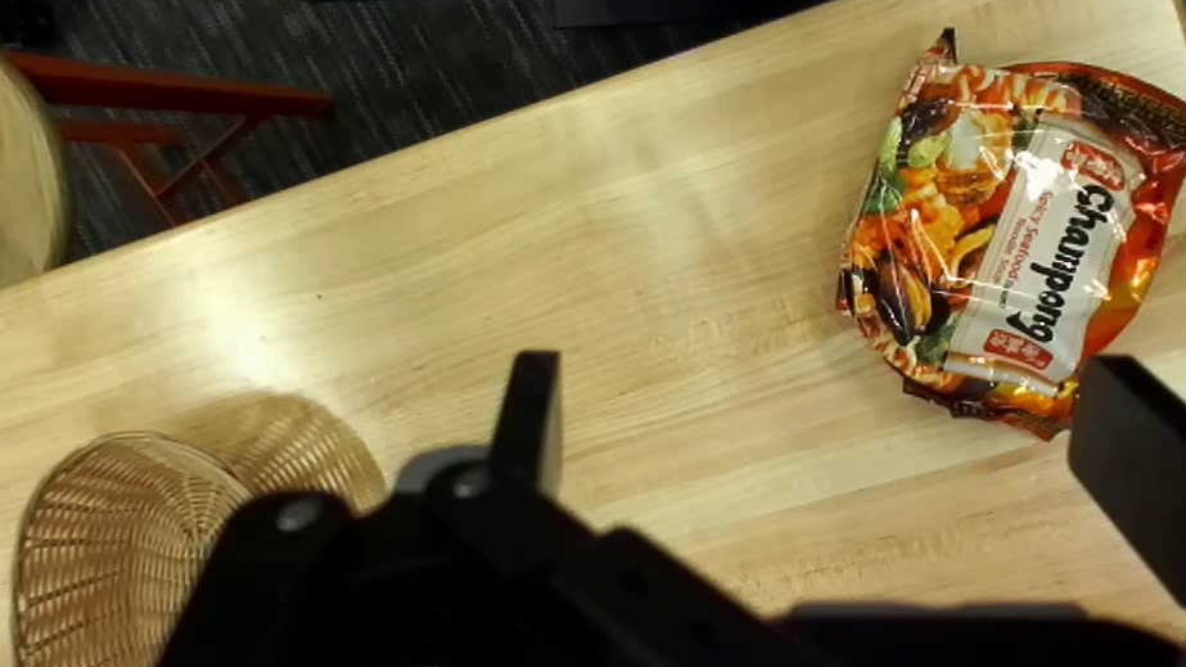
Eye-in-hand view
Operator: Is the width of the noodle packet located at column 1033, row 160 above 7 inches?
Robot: no
